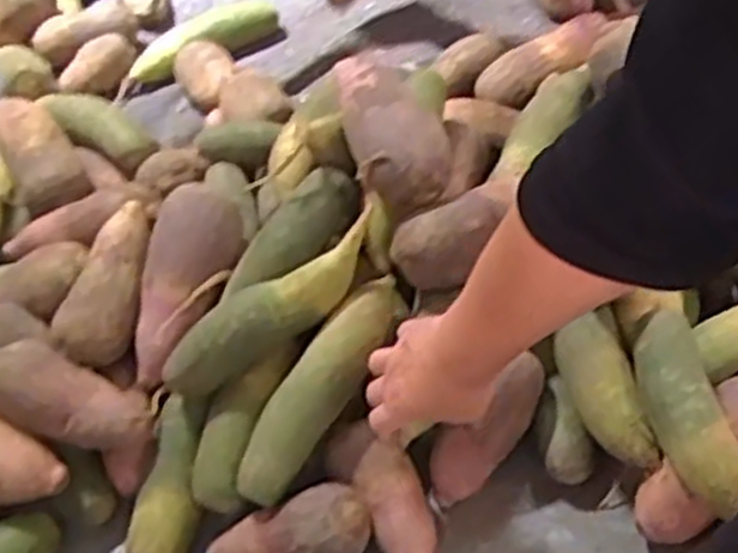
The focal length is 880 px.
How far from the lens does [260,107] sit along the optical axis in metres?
0.996

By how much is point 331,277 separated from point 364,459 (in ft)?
0.498

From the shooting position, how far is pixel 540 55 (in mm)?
1031

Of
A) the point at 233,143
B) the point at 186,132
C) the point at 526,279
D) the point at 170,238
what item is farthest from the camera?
the point at 186,132

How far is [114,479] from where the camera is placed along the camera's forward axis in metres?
0.775

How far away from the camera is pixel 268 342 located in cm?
73.6

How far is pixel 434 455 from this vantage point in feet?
2.412

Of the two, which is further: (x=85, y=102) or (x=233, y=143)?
(x=85, y=102)

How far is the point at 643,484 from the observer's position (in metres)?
0.686

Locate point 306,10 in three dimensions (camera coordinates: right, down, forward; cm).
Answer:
(-9.3, -40.6, 137.5)

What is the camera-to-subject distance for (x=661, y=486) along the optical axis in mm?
675

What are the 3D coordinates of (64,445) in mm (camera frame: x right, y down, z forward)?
(-254, 143, 760)

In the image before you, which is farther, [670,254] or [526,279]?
[526,279]

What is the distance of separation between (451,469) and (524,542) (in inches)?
3.37

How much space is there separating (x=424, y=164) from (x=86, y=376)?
0.344m

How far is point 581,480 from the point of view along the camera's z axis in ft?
2.379

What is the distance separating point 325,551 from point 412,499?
8.5cm

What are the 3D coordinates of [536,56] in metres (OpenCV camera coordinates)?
(0.198, -0.258, 1.033)

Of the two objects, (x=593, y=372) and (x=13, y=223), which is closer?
(x=593, y=372)

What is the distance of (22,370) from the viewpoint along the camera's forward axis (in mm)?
745

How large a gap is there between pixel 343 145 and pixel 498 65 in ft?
1.092

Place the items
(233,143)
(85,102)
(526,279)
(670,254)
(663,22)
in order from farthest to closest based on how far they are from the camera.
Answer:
(85,102) > (233,143) > (526,279) > (670,254) > (663,22)

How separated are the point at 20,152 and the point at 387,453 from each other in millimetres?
545
